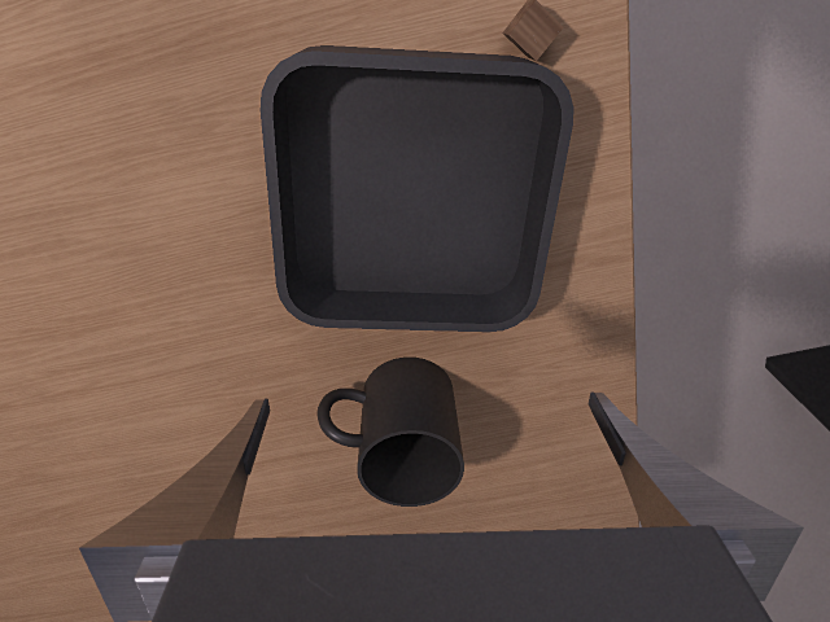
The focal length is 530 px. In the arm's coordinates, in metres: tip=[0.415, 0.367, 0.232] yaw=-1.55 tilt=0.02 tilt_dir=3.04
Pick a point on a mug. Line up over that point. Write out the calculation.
Mug: pixel (402, 410)
Spot straight below the gripper: (412, 192)
Error right in the picture ≈ -0.010 m
Error up in the picture ≈ -0.145 m
Picture right, in the arm's axes = (cos(yaw), sin(yaw)) = (cos(-1.55), sin(-1.55)) = (0.021, -1.000)
Picture up, in the arm's axes = (-sin(yaw), cos(yaw)) = (1.000, 0.021)
Move = error right × picture right + error up × picture up = -0.010 × (0.021, -1.000) + (-0.145) × (1.000, 0.021) = (-0.145, 0.007) m
Target = tip + move = (0.415, 0.367) + (-0.145, 0.007) = (0.270, 0.374) m
Length of the move = √((-0.145)² + 0.007²) = 0.145 m
Lined up to begin with (within 0.02 m)? 0.145 ≥ 0.02, so no
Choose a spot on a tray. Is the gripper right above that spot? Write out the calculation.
Tray: pixel (413, 185)
Spot straight below the gripper: (412, 192)
Error right in the picture ≈ 0.000 m
Error up in the picture ≈ 0.005 m
Picture right, in the arm's axes = (cos(yaw), sin(yaw)) = (cos(-1.55), sin(-1.55)) = (0.021, -1.000)
Picture up, in the arm's axes = (-sin(yaw), cos(yaw)) = (1.000, 0.021)
Move = error right × picture right + error up × picture up = 0.000 × (0.021, -1.000) + 0.005 × (1.000, 0.021) = (0.005, 0.000) m
Target = tip + move = (0.415, 0.367) + (0.005, 0.000) = (0.420, 0.367) m
Length of the move = √(0.005² + 0.000²) = 0.005 m
Lined up (within 0.02 m)? 0.005 < 0.02, so yes
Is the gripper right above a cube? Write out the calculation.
Cube: pixel (532, 30)
Spot straight below the gripper: (412, 192)
Error right in the picture ≈ 0.070 m
Error up in the picture ≈ 0.103 m
Picture right, in the arm's axes = (cos(yaw), sin(yaw)) = (cos(-1.55), sin(-1.55)) = (0.021, -1.000)
Picture up, in the arm's axes = (-sin(yaw), cos(yaw)) = (1.000, 0.021)
Move = error right × picture right + error up × picture up = 0.070 × (0.021, -1.000) + 0.103 × (1.000, 0.021) = (0.104, -0.068) m
Target = tip + move = (0.415, 0.367) + (0.104, -0.068) = (0.519, 0.299) m
Length of the move = √(0.104² + (-0.068)²) = 0.124 m
Lined up (within 0.02 m)? 0.124 ≥ 0.02, so no
